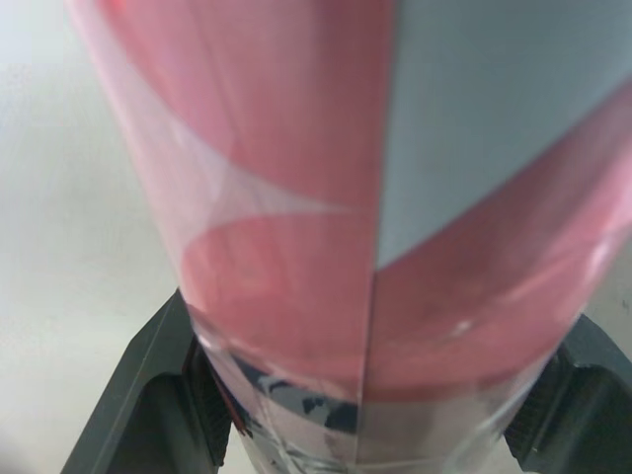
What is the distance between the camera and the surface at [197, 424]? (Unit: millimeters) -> 67 millimeters
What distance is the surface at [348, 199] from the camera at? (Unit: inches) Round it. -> 2 inches
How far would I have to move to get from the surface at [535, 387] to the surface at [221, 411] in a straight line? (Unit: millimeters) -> 56 millimeters
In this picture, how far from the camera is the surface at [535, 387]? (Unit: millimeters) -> 67 millimeters
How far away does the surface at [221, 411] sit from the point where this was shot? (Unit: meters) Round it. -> 0.07 meters
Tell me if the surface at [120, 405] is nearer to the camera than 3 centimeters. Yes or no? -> No
